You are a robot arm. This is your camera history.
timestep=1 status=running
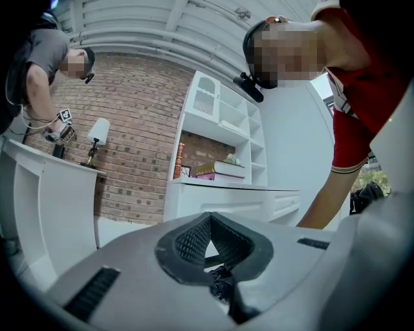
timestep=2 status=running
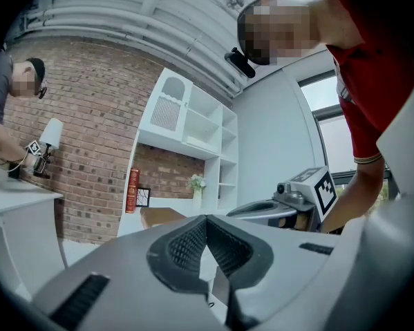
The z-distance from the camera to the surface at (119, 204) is 25.9 inches.
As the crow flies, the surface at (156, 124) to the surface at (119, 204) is 27.3 inches.
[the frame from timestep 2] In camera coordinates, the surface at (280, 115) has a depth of 42.9 inches.
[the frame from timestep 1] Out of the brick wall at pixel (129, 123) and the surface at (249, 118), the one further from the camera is the surface at (249, 118).
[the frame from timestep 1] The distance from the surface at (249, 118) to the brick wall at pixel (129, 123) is 51.3 inches.
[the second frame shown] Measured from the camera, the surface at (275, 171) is 41.9 inches away.
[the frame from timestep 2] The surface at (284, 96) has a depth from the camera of 41.3 inches.
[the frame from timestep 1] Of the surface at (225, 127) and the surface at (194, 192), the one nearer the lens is the surface at (194, 192).
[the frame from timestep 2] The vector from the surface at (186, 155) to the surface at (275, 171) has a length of 40.1 inches.
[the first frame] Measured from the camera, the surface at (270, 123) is 51.9 inches away.
